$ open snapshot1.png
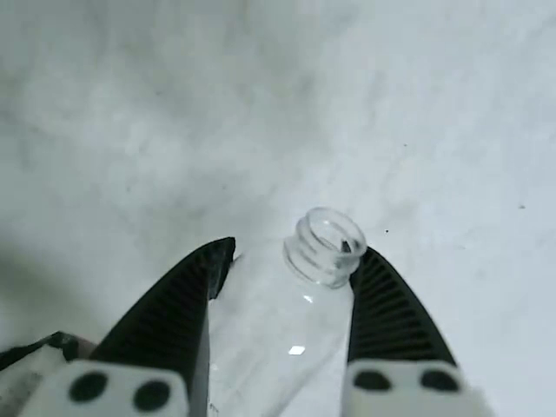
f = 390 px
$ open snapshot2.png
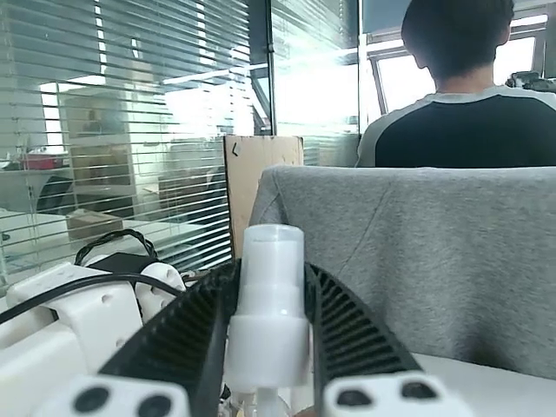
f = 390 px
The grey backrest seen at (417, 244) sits 0.384 meters from the camera.
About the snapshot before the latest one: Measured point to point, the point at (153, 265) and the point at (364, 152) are 0.106 meters apart.
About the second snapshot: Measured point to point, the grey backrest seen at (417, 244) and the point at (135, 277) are 0.288 meters apart.
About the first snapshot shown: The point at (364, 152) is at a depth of 0.150 meters.
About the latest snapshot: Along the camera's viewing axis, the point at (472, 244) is 0.363 meters out.
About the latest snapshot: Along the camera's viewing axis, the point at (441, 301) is 0.389 meters out.
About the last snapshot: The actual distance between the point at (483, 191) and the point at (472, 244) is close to 0.050 meters.
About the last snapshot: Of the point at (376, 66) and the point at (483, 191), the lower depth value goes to the point at (483, 191).
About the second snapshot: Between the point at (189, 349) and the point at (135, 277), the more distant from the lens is the point at (135, 277).
